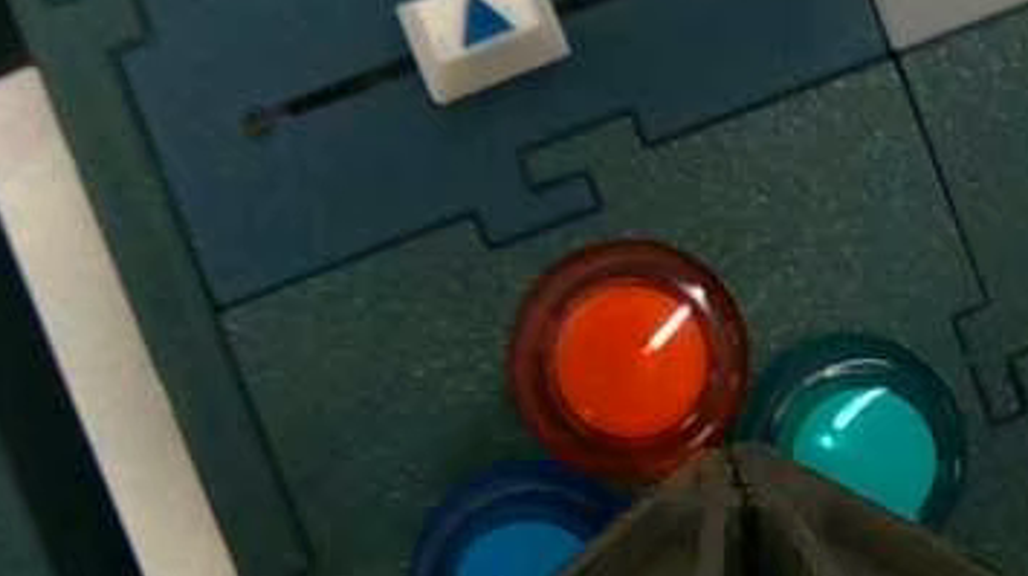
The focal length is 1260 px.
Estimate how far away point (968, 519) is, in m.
0.18
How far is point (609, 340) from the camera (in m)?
0.17
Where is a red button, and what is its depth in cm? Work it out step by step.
Position in the image: (626, 354)
Edge pixels: (530, 431), (722, 287)
Size in pixels = √((722 − 530)² + (431 − 287)²) = 240 px
Actual size ≈ 3.2 cm
Depth = focal length × actual size ÷ size in pixels = 1260 × 3.2 ÷ 240 = 16.8 cm
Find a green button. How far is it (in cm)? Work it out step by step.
Position in the image: (861, 432)
Edge pixels: (772, 363), (963, 466)
Size in pixels = √((963 − 772)² + (466 − 363)²) = 217 px
Actual size ≈ 3.0 cm
Depth = focal length × actual size ÷ size in pixels = 1260 × 3.0 ÷ 217 = 17.4 cm
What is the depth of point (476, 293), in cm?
17.2
